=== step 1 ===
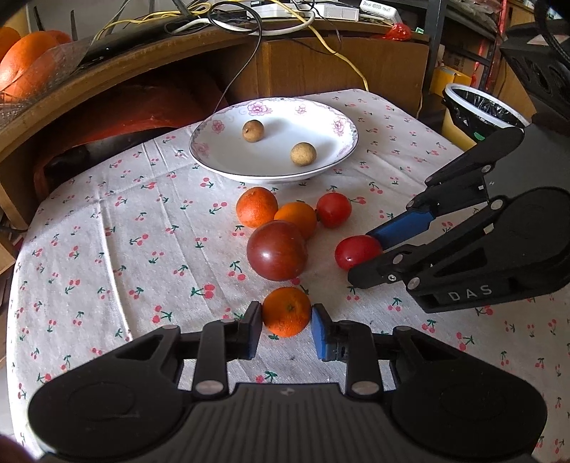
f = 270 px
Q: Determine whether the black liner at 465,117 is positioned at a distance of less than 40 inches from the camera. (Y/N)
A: Y
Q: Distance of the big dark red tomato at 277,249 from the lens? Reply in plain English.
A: 6.6 inches from the camera.
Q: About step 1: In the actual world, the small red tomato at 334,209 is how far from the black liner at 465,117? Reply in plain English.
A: approx 20.4 inches
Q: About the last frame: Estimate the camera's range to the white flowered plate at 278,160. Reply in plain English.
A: I'd say 10.7 inches.
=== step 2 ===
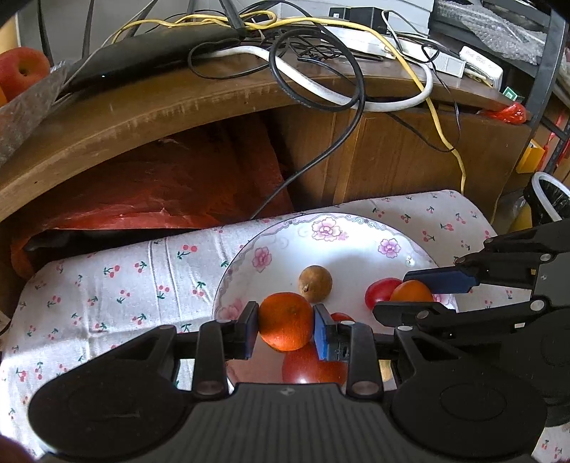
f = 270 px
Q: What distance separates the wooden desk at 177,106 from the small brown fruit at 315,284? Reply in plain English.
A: Straight line: 6.0 inches.
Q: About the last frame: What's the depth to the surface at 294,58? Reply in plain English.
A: It's 7.2 inches away.
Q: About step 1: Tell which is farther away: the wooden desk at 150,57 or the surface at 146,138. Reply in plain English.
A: The surface at 146,138 is deeper.
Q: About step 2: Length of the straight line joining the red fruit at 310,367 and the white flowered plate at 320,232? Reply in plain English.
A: Looks like 4.8 inches.
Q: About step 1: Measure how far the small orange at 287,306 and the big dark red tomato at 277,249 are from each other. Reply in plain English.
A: Somewhere around 1.6 inches.
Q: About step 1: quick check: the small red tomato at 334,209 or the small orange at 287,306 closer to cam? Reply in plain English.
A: The small orange is closer to the camera.
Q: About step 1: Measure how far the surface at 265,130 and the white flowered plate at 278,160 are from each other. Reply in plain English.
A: Roughly 2.7 inches in a straight line.
